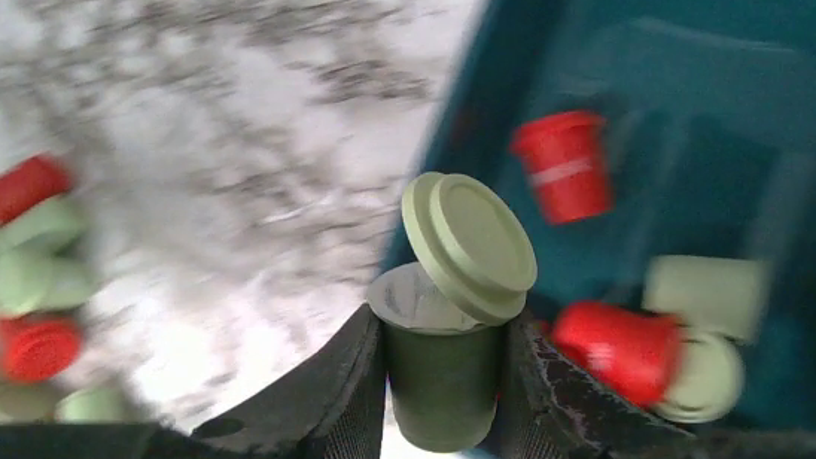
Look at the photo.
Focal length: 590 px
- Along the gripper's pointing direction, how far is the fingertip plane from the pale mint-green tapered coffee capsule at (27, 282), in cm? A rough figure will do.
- 10 cm
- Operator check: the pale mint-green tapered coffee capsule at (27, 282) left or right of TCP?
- Left
